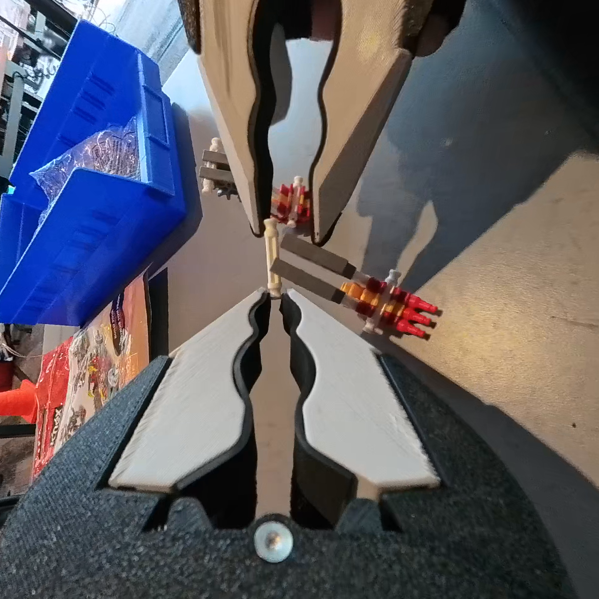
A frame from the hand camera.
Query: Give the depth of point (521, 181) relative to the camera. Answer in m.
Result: Close to 0.161m.
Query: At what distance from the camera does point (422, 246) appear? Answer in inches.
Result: Close to 7.1in.
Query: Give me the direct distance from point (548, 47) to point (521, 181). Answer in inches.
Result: Approximately 2.1in.
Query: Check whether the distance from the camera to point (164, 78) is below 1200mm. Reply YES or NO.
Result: NO
